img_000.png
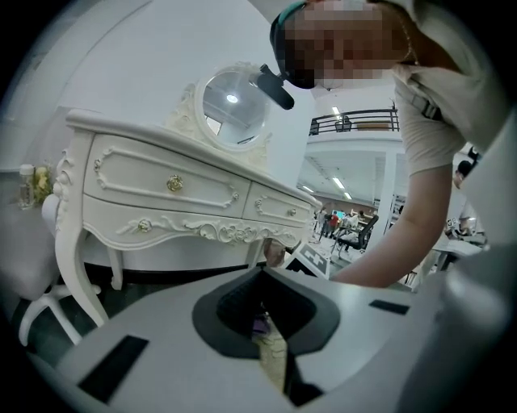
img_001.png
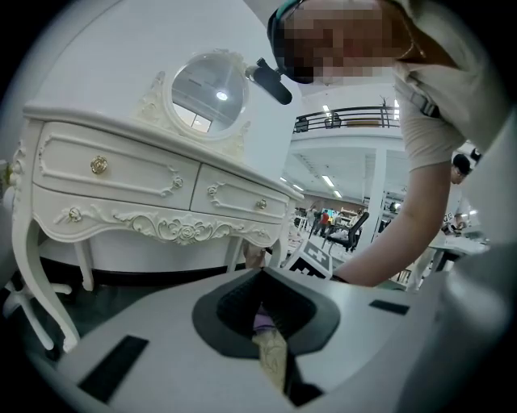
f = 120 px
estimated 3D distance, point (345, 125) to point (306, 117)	139.2cm.
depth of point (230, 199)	33.2cm.
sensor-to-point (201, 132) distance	55.2cm.
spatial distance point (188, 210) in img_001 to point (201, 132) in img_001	51.2cm.
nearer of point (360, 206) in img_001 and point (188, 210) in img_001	Point (188, 210) in img_001.
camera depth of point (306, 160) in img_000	424.2cm.
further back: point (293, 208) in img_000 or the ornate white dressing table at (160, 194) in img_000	Point (293, 208) in img_000.
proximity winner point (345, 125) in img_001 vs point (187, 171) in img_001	Point (187, 171) in img_001.
